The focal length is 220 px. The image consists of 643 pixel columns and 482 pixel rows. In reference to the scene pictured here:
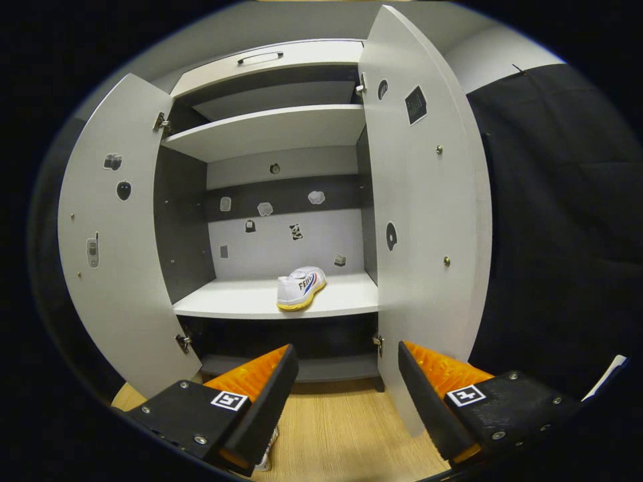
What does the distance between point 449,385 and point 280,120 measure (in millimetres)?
537

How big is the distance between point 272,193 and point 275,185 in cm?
2.8

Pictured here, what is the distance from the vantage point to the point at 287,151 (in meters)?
0.622

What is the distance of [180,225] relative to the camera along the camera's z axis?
1.553ft

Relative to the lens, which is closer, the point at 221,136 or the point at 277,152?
the point at 221,136

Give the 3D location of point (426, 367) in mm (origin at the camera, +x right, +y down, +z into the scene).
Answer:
(59, 85, 93)

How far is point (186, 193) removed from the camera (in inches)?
19.76

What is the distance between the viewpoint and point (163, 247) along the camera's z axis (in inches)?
15.39

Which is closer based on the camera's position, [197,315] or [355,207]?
[197,315]

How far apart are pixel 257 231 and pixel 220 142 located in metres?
0.325

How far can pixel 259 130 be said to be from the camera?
43.9 centimetres

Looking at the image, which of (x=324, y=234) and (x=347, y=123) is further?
(x=324, y=234)

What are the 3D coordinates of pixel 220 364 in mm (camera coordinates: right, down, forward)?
(-283, 367, 435)

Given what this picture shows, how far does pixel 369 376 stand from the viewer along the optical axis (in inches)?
15.43

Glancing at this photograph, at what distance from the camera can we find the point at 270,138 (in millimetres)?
502

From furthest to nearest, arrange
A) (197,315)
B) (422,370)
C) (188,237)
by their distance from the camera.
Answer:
(188,237) → (197,315) → (422,370)

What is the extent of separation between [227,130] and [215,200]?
29.4 cm

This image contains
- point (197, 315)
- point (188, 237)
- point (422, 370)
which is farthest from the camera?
point (188, 237)

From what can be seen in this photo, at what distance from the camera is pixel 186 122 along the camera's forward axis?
1.417 ft

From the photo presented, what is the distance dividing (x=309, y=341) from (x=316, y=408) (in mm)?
225

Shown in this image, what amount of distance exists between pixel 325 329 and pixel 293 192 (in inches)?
19.17

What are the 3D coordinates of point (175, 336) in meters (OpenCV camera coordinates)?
(-0.337, 0.235, 0.351)

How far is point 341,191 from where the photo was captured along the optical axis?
0.644 metres
